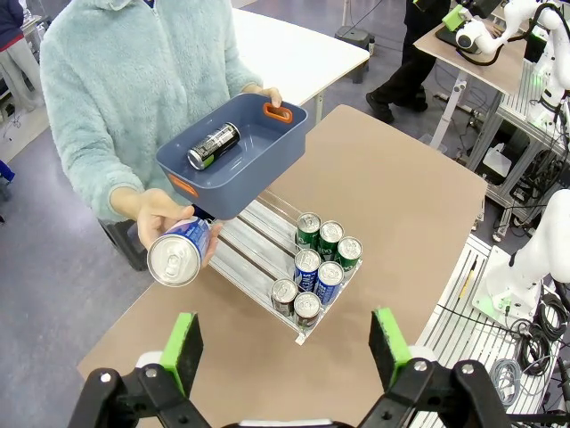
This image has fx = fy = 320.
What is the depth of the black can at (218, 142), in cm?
67.8
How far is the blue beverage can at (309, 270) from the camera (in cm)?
64.0
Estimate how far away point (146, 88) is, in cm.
57.9
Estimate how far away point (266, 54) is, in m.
1.327
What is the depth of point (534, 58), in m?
1.655
